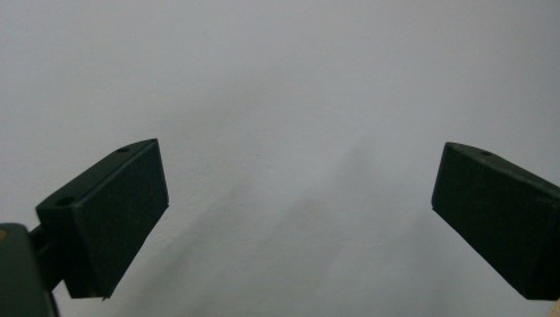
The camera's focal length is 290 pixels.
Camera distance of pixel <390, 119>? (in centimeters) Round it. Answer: 15 centimetres
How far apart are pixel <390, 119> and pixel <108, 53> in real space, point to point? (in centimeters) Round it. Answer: 16 centimetres
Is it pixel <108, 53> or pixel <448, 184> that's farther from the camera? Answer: pixel <108, 53>
